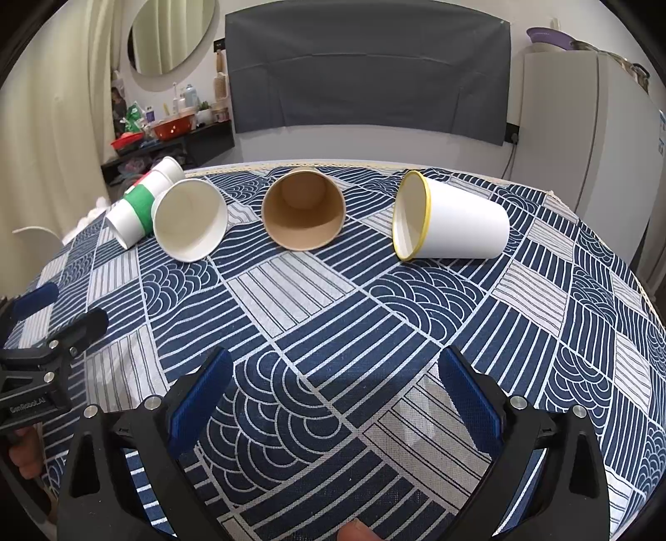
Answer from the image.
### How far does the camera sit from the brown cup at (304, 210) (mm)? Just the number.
265

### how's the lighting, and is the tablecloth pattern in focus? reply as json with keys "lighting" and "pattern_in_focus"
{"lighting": "bright", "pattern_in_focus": true}

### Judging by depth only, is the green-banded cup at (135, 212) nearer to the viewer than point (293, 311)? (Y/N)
N.

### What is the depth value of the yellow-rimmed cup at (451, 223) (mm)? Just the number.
166

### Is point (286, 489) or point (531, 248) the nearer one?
point (286, 489)

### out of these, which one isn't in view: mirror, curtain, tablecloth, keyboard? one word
keyboard

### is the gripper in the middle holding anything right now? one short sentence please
no, its jaws are open with nothing between them.

